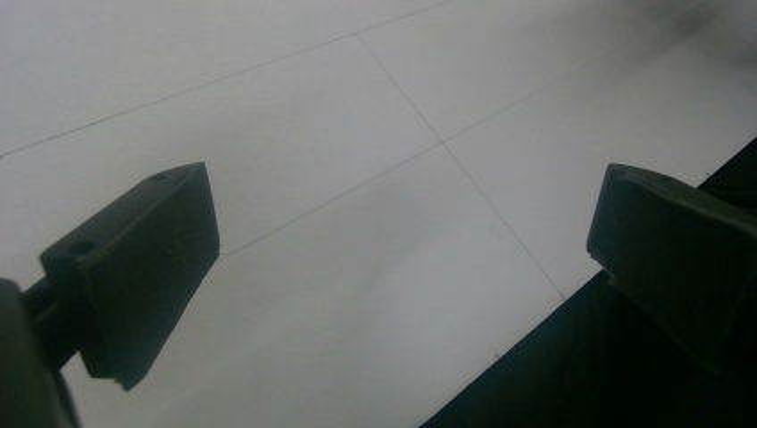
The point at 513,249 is 0 mm above the tabletop.
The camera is 179 mm above the tabletop.
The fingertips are 85 mm off the tabletop.
